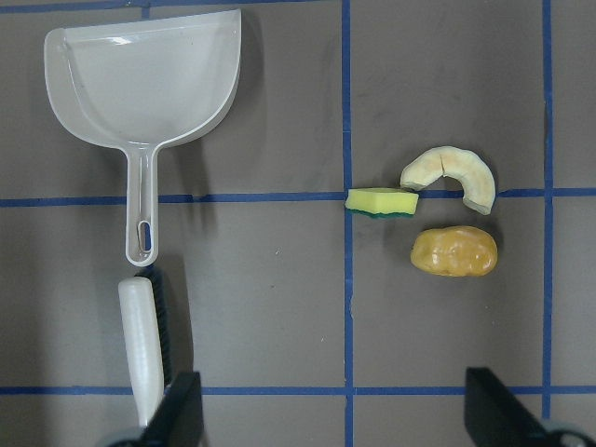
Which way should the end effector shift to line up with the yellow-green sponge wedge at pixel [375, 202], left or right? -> right
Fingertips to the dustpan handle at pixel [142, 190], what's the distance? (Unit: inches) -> 14.1
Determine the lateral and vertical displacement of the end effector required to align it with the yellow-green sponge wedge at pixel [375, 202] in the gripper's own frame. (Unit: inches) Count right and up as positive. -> (2.7, 1.9)
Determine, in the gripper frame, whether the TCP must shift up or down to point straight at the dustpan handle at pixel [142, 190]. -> up
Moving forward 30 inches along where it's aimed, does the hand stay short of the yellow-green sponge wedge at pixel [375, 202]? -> no
